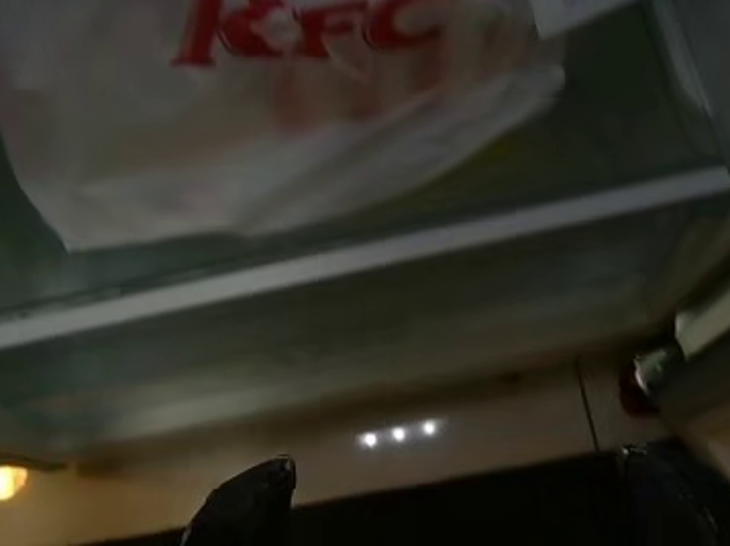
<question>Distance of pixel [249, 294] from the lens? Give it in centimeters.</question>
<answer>37.2</answer>
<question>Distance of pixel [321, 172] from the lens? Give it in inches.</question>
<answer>14.2</answer>
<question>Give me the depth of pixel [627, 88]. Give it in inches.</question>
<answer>15.4</answer>
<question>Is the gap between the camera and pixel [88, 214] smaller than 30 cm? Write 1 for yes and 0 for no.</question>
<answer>0</answer>
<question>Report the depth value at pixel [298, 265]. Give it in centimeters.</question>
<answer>37.1</answer>
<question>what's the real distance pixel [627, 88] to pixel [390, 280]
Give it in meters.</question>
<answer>0.145</answer>
